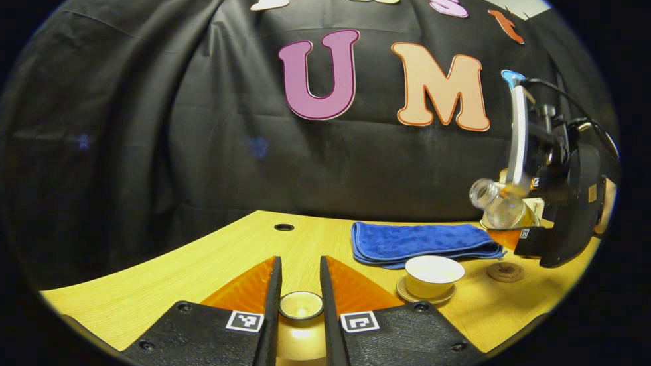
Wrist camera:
the blue cloth seen at 419,243 camera depth: 0.40 m
the spot at 179,99 camera distance: 0.49 m
the spot at 357,217 distance from the blue cloth seen at 419,243: 0.28 m
camera proximity the table seen at 196,267 vs the spot at 237,127: The table seen at 196,267
depth of the spot at 357,217: 0.67 m
the spot at 410,185 camera range: 0.61 m
straight-line distance the table seen at 196,267 to the spot at 237,127: 0.53 m
viewer distance to the spot at 300,274: 0.31 m
